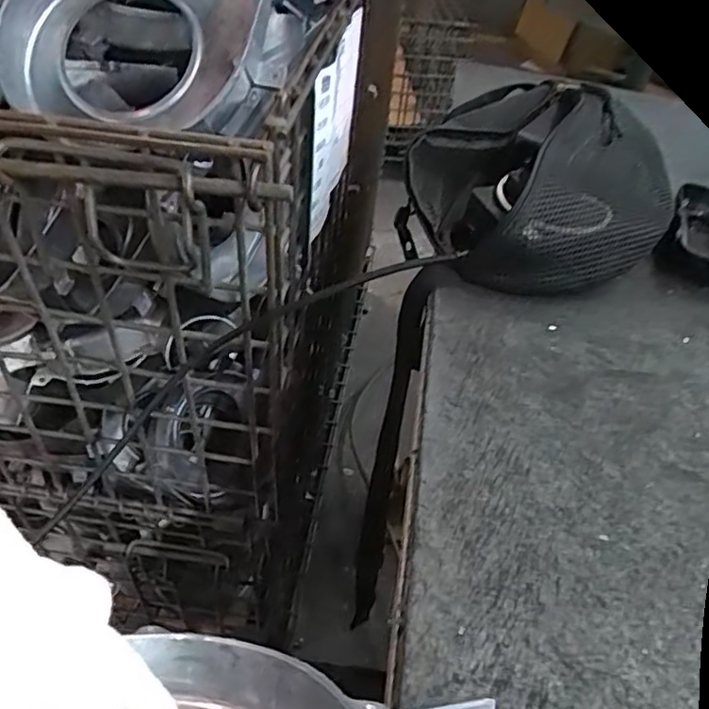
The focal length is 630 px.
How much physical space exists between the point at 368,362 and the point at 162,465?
94.8cm

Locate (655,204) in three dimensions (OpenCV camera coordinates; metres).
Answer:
(0.217, -0.108, 0.453)

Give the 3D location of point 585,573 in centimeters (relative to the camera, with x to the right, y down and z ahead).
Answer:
(10.6, 10.0, 28.7)

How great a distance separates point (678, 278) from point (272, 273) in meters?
0.276

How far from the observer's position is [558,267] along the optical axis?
0.405 metres

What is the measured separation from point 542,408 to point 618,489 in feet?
0.188

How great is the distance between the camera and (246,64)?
36.6 cm

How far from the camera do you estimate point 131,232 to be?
507mm

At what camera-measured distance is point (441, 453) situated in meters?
0.322

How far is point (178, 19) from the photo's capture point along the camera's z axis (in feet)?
1.321

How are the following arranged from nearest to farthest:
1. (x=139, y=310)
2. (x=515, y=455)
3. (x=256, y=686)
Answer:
(x=256, y=686) → (x=515, y=455) → (x=139, y=310)

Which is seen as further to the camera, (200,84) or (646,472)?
(200,84)

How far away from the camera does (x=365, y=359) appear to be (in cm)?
153.4

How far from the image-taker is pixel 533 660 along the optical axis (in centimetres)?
25.8

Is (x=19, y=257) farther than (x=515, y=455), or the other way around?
(x=19, y=257)

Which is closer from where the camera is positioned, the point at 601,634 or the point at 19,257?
the point at 601,634

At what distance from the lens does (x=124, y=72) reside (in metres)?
0.495

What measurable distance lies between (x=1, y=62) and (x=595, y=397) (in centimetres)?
40.6

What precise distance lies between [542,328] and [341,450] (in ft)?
2.849

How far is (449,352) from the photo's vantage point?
36.6cm

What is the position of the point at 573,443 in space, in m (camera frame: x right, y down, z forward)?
(0.117, 0.048, 0.336)

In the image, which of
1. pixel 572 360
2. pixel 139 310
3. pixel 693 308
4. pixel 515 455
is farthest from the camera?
pixel 139 310

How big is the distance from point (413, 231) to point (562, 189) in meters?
0.245
